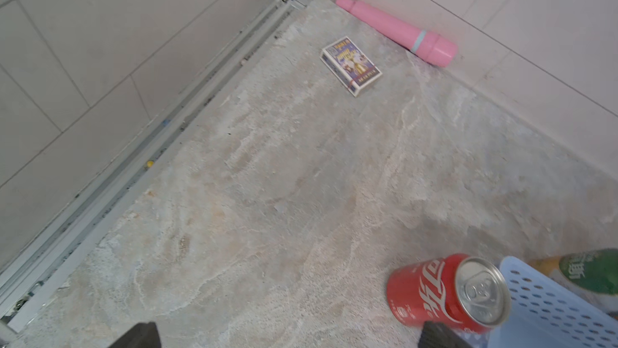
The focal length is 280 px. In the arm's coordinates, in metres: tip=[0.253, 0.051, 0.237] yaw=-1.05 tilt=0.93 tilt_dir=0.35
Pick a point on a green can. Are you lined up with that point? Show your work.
Green can: pixel (616, 277)
Going straight down, the gripper lands at: (243, 320)
Offset right in the picture ≈ 0.366 m
Offset up in the picture ≈ 0.037 m
Picture right, in the arm's axes = (cos(yaw), sin(yaw)) = (cos(-1.05), sin(-1.05)) = (0.498, -0.867)
Picture up, in the arm's axes = (-sin(yaw), cos(yaw)) = (0.867, 0.498)
Move = offset right × picture right + offset up × picture up = 0.366 × (0.498, -0.867) + 0.037 × (0.867, 0.498) = (0.214, -0.299) m
New position = tip + move = (0.253, 0.051) + (0.214, -0.299) = (0.467, -0.248) m
Length of the move = √(0.214² + (-0.299)²) = 0.368 m
Lined up (within 0.02 m)? 0.368 ≥ 0.02, so no
